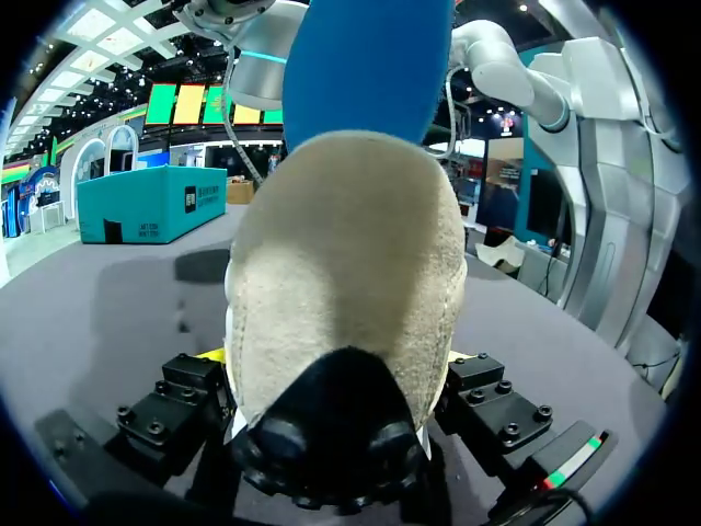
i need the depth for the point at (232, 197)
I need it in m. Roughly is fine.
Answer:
2.77
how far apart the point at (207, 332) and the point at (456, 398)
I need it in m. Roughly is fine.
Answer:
0.17
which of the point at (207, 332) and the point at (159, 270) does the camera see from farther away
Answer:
point at (159, 270)
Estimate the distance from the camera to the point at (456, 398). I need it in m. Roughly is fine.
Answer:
0.06
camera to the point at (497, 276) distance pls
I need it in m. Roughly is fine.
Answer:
0.33
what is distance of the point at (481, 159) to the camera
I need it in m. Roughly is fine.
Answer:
3.43
